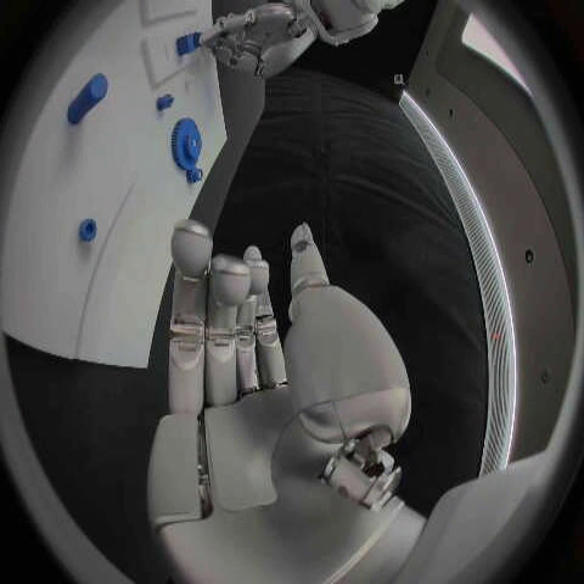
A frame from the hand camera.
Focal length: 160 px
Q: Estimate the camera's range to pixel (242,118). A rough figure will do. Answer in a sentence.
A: The distance between the lens and pixel (242,118) is 0.35 m.
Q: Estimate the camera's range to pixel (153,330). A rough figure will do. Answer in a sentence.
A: The distance between the lens and pixel (153,330) is 0.17 m.
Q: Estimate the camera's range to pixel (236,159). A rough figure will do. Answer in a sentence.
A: The distance between the lens and pixel (236,159) is 0.38 m.
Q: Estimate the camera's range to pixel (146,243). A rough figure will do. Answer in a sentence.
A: The distance between the lens and pixel (146,243) is 0.14 m.
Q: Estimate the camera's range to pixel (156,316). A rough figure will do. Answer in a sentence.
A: The distance between the lens and pixel (156,316) is 0.18 m.
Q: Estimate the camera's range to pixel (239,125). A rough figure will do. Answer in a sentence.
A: The distance between the lens and pixel (239,125) is 0.34 m.
